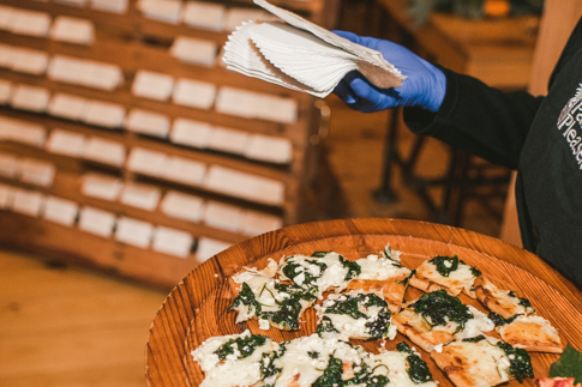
Question: Estimate depth: the blue latex glove.
A) 111.2 centimetres B) 226.1 centimetres
Answer: A)

